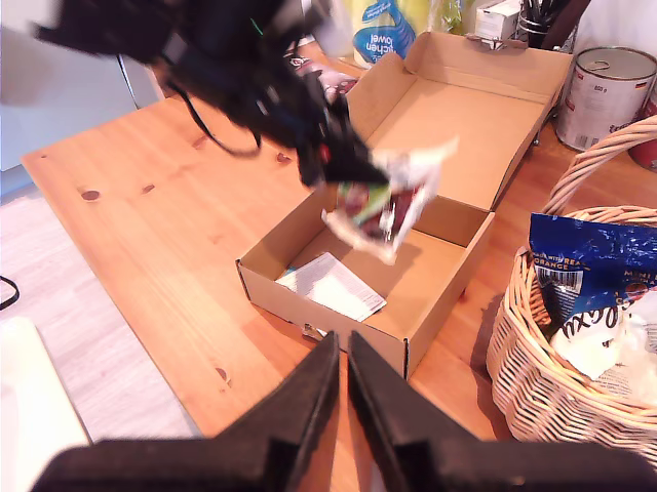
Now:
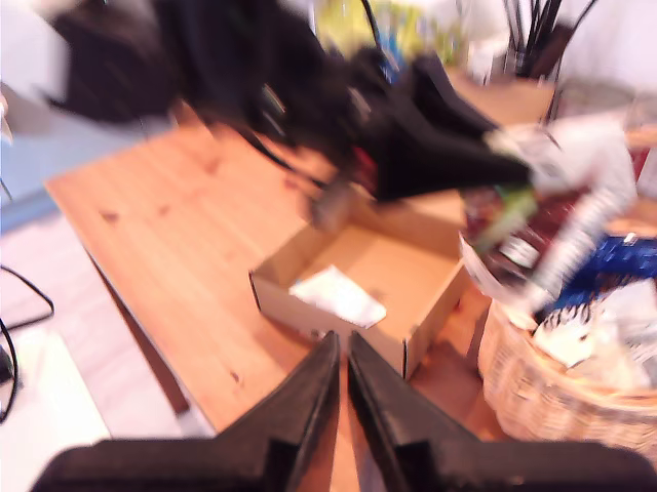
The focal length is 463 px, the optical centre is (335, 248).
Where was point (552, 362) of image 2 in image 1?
[572, 372]
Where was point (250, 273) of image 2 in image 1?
[238, 261]
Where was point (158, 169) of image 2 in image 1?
[142, 143]
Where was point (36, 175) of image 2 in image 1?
[24, 146]
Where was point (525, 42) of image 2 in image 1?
[539, 2]
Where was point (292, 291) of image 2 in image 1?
[282, 281]
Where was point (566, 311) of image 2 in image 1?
[588, 315]
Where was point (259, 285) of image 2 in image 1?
[247, 274]
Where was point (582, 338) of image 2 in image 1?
[606, 344]
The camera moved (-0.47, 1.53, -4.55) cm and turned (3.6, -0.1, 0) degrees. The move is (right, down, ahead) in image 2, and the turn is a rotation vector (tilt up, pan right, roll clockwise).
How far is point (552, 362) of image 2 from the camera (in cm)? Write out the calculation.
Same point in image 1: (572, 372)
Lens distortion: small
Corrected for the turn = (572, 372) rotated by (-3.6, 0.1, 0) degrees = (578, 404)
Parallax in y = 404 − 362 = 42 px
Pixels from centre = 404 − 248 = 156 px
Depth = (focal length × move down − pixels from centre × move ahead) / parallax = (463 × 1.53 − 156 × (-4.55)) / 42 = (708.39 − (-709.8)) / 42 = 1418.19 / 42 = 33.8 cm
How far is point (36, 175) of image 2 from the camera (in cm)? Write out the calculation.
Same point in image 1: (24, 146)
Lens distortion: small
Corrected for the turn = (24, 146) rotated by (-3.6, 0.1, 0) degrees = (29, 176)
Parallax in x = 29 − 36 = -7 px, too small to triangulate
Depth by eye ≈ 206.4 cm
